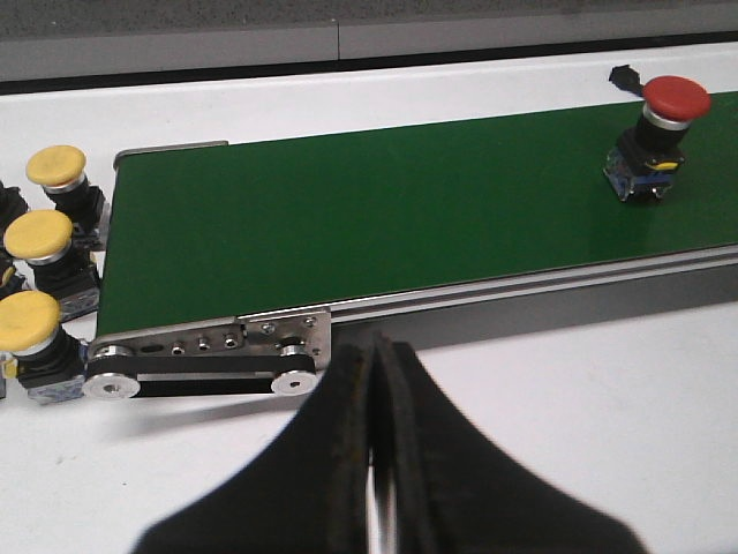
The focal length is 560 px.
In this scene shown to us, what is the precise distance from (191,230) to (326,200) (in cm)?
8.9

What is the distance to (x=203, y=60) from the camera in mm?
566

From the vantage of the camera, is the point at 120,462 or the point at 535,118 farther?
the point at 535,118

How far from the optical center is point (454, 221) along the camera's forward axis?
368mm

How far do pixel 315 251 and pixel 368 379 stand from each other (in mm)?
250

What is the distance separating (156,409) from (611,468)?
0.916 feet

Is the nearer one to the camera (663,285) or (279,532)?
(279,532)

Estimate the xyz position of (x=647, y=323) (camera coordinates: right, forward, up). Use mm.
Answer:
(196, 403, -51)

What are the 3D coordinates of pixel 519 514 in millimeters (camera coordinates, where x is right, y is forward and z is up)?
(16, 61, -28)

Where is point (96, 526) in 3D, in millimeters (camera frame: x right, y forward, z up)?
(-150, 313, -151)

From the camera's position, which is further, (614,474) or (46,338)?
(614,474)

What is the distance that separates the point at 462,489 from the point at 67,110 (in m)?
0.58

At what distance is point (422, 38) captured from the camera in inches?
22.98

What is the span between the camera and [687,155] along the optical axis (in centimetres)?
41.2

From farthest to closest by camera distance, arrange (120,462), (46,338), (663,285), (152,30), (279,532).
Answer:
(152,30), (663,285), (120,462), (46,338), (279,532)

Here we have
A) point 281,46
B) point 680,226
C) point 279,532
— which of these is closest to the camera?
point 279,532

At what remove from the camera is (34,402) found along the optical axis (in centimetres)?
35.7

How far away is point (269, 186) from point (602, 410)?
0.857ft

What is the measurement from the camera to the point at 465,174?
0.40 meters

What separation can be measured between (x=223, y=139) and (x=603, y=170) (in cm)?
32.5

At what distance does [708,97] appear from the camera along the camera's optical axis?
329 mm

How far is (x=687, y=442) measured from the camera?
1.146ft

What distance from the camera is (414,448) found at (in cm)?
7.8
